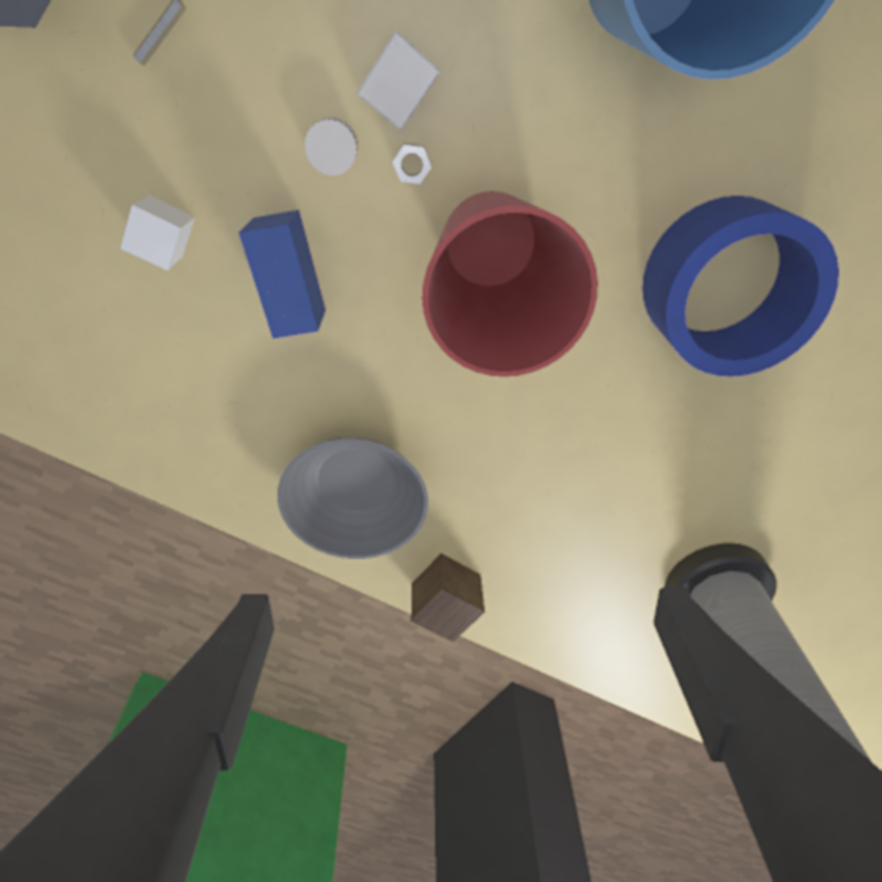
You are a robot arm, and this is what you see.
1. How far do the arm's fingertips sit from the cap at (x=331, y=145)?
~11.9 inches.
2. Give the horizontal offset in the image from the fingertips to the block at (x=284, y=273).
Left by 3.6 inches.
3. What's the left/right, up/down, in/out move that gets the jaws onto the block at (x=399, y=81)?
Left by 1.0 inches, up by 4.1 inches, forward by 11.1 inches.
